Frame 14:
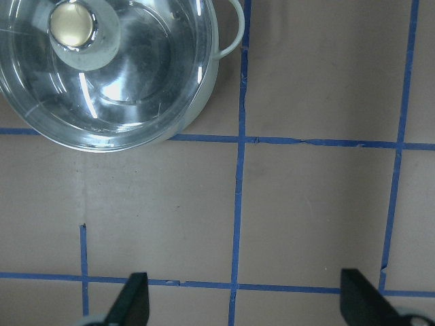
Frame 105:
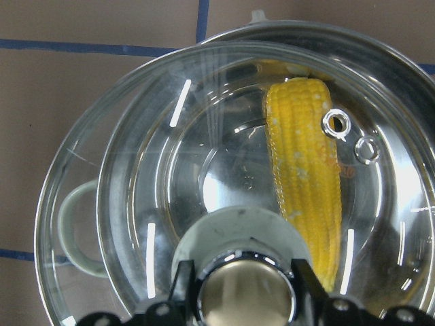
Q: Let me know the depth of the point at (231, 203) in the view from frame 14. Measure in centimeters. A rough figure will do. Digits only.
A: 49
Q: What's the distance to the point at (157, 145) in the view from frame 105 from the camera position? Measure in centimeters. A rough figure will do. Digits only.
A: 22
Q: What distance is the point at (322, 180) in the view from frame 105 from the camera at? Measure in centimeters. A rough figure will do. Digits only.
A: 23
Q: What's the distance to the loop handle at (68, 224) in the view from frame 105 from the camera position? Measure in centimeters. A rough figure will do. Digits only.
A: 23
